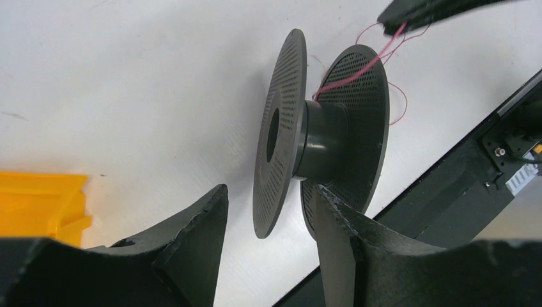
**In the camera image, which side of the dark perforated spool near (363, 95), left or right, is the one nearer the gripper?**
Left.

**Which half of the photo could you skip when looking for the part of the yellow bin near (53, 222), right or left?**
Right.

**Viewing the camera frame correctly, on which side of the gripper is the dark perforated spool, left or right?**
Right.

